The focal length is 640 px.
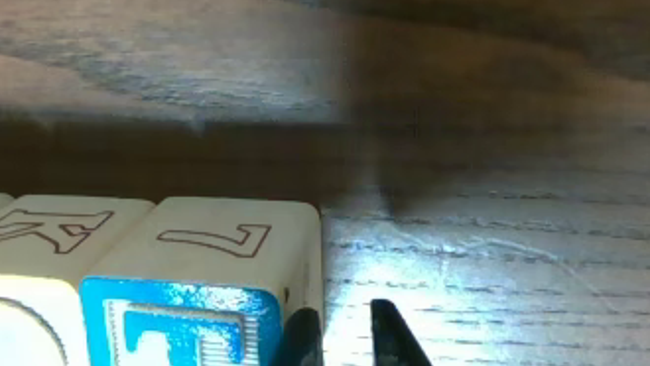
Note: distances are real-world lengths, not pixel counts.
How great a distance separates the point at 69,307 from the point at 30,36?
0.051m

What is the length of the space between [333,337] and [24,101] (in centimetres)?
7.3

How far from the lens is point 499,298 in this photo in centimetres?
11.5

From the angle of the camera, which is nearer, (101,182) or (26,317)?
(26,317)

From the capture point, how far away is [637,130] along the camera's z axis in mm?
101

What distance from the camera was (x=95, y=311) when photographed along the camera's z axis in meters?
0.094

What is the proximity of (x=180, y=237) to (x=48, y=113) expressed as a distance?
1.52 inches

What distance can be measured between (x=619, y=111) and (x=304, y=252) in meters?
0.055

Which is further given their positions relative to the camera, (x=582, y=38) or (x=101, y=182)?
(x=101, y=182)

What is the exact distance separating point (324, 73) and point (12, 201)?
6.4 centimetres

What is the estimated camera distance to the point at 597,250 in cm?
10.9

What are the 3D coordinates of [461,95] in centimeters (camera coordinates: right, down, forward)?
(2.2, -1.4, 10.4)

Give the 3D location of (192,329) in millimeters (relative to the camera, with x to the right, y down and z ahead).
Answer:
(-19, 20, 92)

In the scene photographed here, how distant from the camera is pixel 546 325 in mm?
116

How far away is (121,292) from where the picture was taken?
9.2 cm

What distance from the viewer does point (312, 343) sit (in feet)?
0.283

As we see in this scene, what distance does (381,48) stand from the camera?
4.07 inches

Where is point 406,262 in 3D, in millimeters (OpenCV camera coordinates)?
(15, 14, 116)

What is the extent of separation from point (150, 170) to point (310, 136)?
31 mm

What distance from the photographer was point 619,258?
109mm
